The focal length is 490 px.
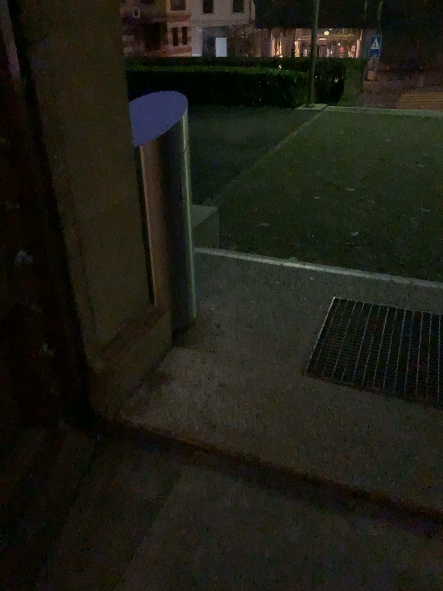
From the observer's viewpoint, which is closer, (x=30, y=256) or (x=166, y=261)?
(x=30, y=256)

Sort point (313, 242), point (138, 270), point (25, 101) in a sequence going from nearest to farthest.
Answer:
point (25, 101), point (138, 270), point (313, 242)

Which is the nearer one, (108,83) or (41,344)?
(41,344)

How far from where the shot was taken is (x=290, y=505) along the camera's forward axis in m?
1.52

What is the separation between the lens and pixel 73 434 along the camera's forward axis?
1.62m

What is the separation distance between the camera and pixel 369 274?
2.85 m

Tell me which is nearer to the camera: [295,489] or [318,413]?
[295,489]

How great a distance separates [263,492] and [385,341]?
101 centimetres

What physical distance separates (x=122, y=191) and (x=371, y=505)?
1.33 meters

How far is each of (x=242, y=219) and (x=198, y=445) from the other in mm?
3328

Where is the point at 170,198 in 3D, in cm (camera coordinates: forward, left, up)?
(205, 21, 38)

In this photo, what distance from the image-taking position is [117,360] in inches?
72.7

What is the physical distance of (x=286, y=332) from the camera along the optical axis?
238cm

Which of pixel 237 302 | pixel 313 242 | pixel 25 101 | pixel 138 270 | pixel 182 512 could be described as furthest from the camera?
pixel 313 242

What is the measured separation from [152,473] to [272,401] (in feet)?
1.76

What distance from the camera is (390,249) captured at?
420 centimetres

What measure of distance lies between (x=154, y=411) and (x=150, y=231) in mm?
707

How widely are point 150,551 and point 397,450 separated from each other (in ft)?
2.85

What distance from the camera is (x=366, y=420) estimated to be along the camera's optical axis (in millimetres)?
1807

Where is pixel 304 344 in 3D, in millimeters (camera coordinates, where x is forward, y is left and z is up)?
(2289, -391, -255)

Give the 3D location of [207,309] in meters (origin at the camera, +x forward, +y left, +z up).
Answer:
(2.57, 0.07, -0.11)

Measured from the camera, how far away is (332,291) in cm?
272

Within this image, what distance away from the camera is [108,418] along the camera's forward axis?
183 centimetres
